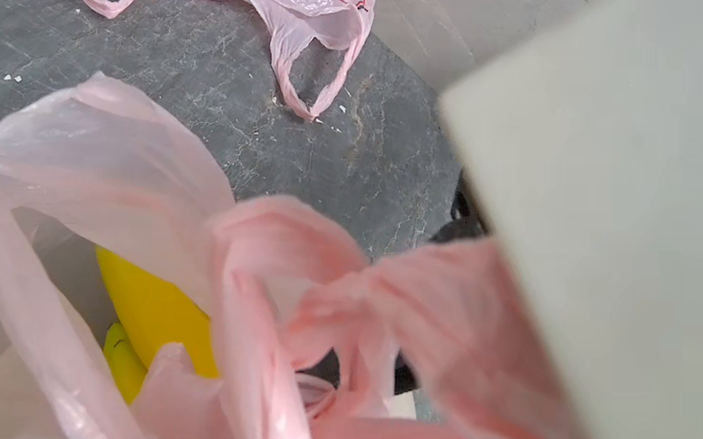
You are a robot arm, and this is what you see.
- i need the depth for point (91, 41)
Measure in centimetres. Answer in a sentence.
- It's roughly 40.9 cm from the lens.
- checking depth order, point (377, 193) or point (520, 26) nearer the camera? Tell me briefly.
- Should be point (377, 193).
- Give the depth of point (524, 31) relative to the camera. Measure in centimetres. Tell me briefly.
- Looks like 67.0 cm.
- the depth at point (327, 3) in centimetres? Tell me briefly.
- Maybe 56.9 cm.
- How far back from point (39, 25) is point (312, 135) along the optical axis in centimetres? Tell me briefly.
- 11.3 cm.
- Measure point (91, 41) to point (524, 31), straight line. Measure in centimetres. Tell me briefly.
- Around 53.6 cm, point to point.
